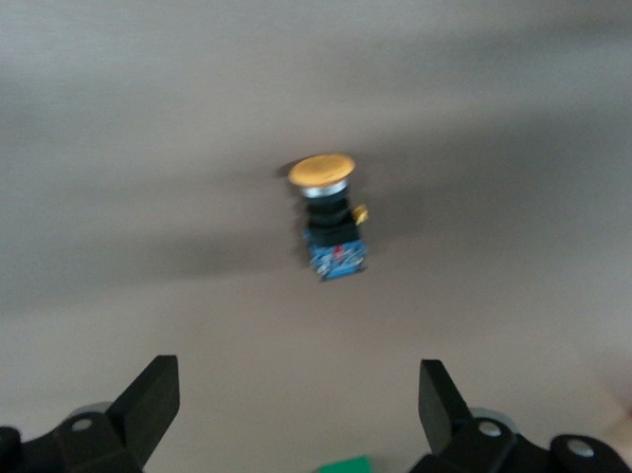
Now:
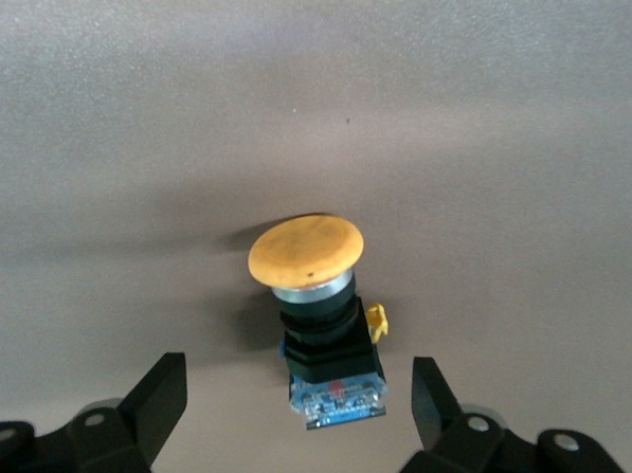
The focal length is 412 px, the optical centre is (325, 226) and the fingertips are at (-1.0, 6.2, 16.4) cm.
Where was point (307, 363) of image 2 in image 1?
[322, 234]
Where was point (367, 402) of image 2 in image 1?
[356, 261]
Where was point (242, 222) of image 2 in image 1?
[281, 161]
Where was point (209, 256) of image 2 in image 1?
[261, 181]
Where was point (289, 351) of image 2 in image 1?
[312, 229]
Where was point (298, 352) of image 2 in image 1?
[317, 229]
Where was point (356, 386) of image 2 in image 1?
[349, 250]
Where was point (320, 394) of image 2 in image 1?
[329, 255]
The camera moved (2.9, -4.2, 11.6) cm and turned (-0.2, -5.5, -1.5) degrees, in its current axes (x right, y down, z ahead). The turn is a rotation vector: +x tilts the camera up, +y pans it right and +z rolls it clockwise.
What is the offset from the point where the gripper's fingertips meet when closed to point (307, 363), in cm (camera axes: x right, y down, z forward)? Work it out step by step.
Match in image 1: (322, 234)
Lens distortion: small
With the camera's turn undone = (322, 234) rotated by (0.2, 5.5, 1.5) degrees = (361, 233)
Shift in y = 233 - 363 = -130 px
Pixels from centre = 233 - 226 = 7 px
Depth = (focal length × move down - pixels from centre × move ahead) / shift = (412 × (-4.2) - 7 × 11.6) / (-130) = (-1730.4 - 81.2) / (-130) = -1811.6 / (-130) = 13.9 cm
Right of the camera = (x - centre x) × depth / focal length = (307 - 325) × 13.9 / 412 = -0.6 cm
Down from the camera = (y - centre y) × depth / focal length = (363 - 226) × 13.9 / 412 = 4.6 cm
From the fingertips = (right, down, depth) - fingertips = (-0.6, 4.6, 13.9) - (-1.0, 6.2, 16.4) = (0.4, -1.6, -2.5) cm
Between the fingers? maybe
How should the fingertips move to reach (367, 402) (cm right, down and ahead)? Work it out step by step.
Match in image 1: (356, 261)
Lens distortion: small
With the camera's turn undone = (356, 261) rotated by (0.2, 5.5, 1.5) degrees = (395, 261)
Shift in y = 261 - 402 = -141 px
Pixels from centre = 261 - 226 = 35 px
Depth = (focal length × move down - pixels from centre × move ahead) / shift = (412 × (-4.2) - 35 × 11.6) / (-141) = (-1730.4 - 406) / (-141) = -2136.4 / (-141) = 15.2 cm
Right of the camera = (x - centre x) × depth / focal length = (367 - 325) × 15.2 / 412 = 1.5 cm
Down from the camera = (y - centre y) × depth / focal length = (402 - 226) × 15.2 / 412 = 6.5 cm
From the fingertips = (right, down, depth) - fingertips = (1.5, 6.5, 15.2) - (-1.0, 6.2, 16.4) = (2.5, 0.3, -1.2) cm
Between the fingers? maybe
